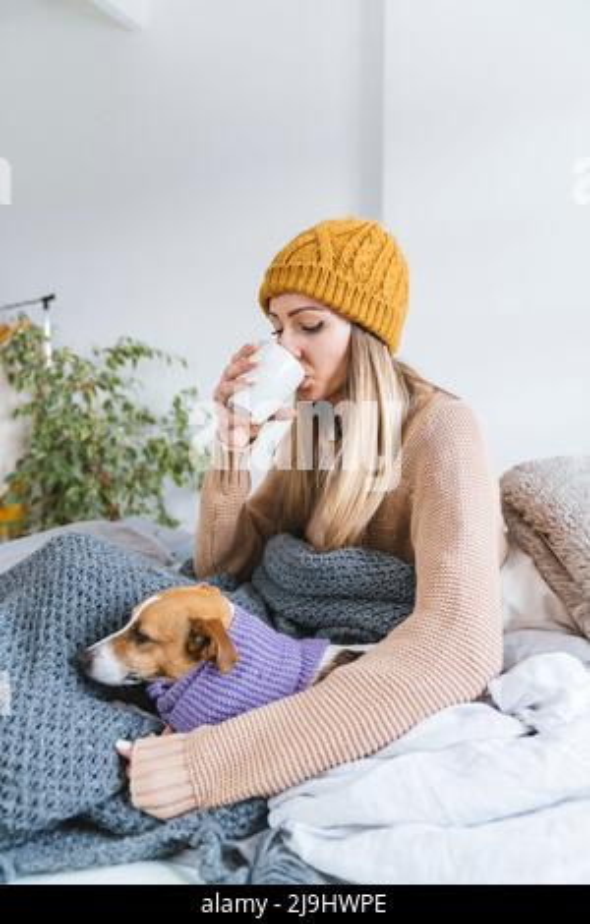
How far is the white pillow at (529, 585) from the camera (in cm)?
108.8
